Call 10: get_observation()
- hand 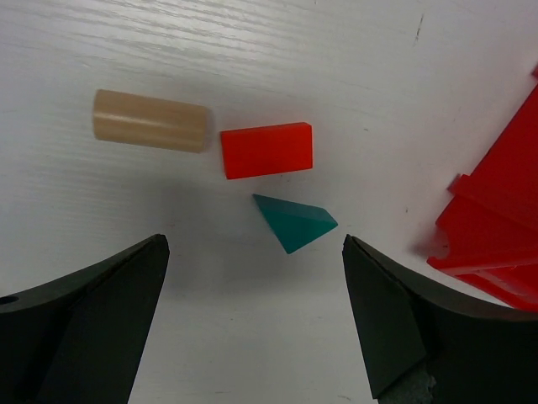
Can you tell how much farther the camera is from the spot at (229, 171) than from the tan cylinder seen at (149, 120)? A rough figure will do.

About 3 cm

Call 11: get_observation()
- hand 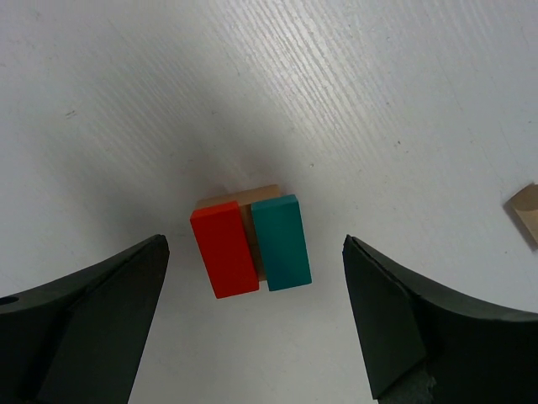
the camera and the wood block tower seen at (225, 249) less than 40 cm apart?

Yes

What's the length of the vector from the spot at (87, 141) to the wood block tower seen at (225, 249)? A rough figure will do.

About 10 cm

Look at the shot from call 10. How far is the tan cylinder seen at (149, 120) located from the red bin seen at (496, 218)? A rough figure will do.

About 20 cm

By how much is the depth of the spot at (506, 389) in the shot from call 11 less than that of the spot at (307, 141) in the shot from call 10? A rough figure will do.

13 cm

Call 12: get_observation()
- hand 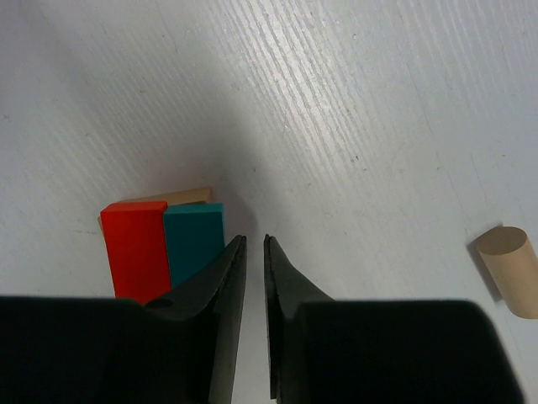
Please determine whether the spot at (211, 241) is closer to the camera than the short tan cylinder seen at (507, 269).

Yes

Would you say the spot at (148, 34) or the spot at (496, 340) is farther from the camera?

The spot at (148, 34)

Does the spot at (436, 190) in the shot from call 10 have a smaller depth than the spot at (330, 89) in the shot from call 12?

No

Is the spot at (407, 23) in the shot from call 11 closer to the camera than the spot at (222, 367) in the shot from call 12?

No

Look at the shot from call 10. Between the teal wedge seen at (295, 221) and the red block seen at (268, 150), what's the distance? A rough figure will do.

About 4 cm

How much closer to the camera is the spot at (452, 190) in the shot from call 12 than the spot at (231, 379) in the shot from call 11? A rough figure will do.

7 cm

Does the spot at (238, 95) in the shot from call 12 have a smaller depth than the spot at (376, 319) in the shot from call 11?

No

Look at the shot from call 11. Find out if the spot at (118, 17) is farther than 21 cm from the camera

No

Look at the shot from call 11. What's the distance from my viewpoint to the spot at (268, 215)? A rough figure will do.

About 17 cm

